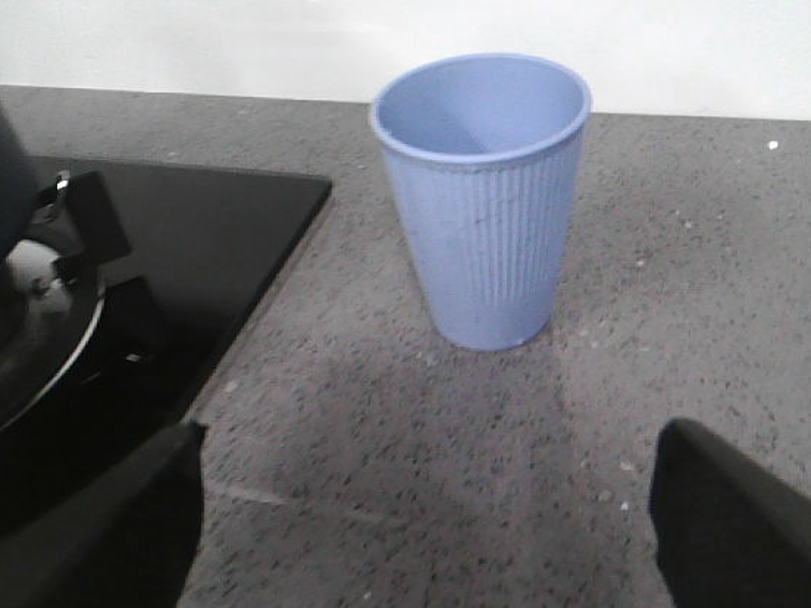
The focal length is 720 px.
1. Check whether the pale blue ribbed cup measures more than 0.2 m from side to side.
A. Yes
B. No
B
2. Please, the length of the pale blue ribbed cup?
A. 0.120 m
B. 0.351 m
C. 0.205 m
A
